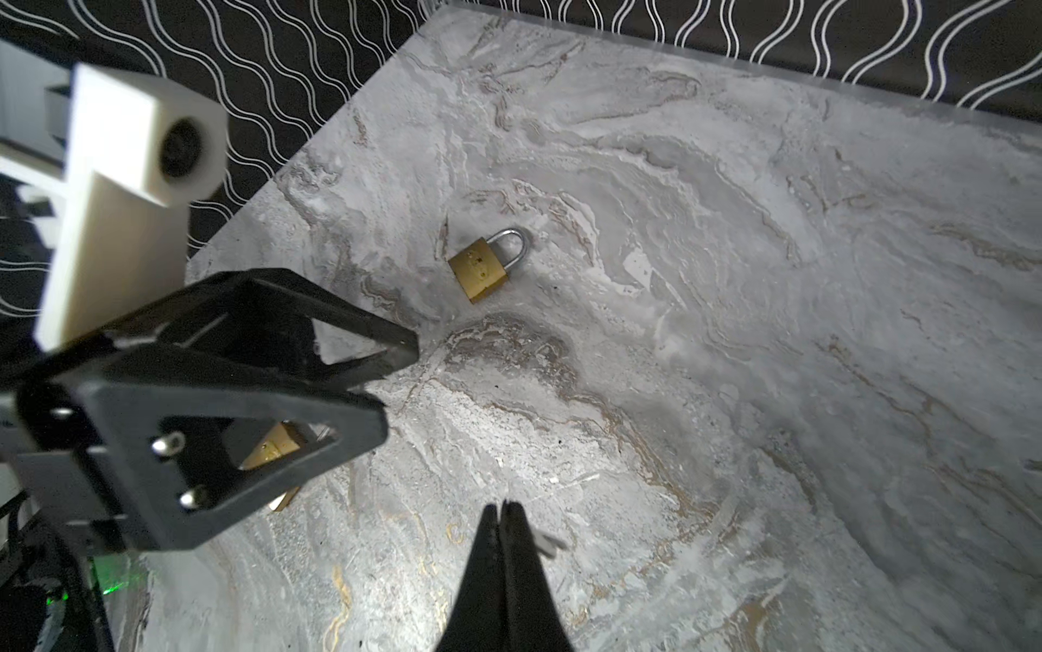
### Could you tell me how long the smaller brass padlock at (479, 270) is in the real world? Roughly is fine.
73 mm

